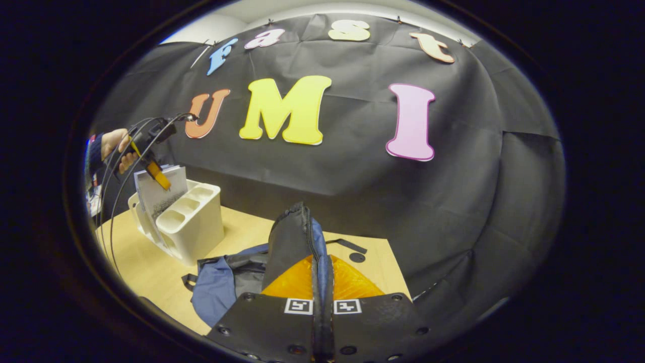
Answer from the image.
What's the spatial distance between the schoolbag at (292, 242) and the surface at (311, 87)?
A: 23.0 inches B: 2.2 inches C: 10.5 inches D: 4.8 inches
A
Please tell me the depth of the schoolbag at (292, 242) as seen from the camera.
A: 10.9 inches B: 6.3 inches
B
What's the distance from my viewpoint to the surface at (311, 87)?
A: 10.5 inches B: 18.6 inches
B
I need the actual distance from the surface at (228, 96) to the surface at (407, 257), not the on-screen one.
A: 24.5 inches B: 44.4 inches C: 7.4 inches D: 13.5 inches
B
